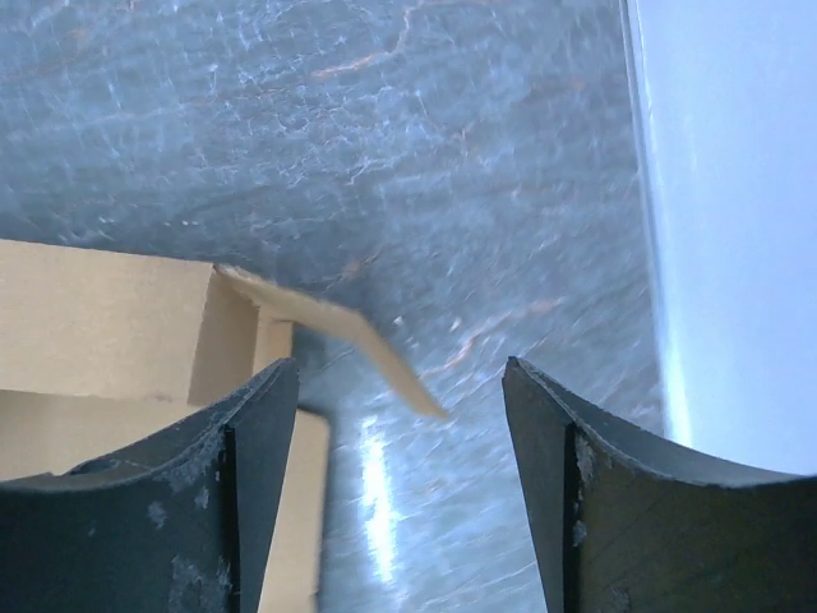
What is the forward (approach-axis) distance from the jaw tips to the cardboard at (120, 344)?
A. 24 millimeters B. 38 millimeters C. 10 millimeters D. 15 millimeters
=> B. 38 millimeters
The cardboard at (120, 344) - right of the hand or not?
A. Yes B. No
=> B. No
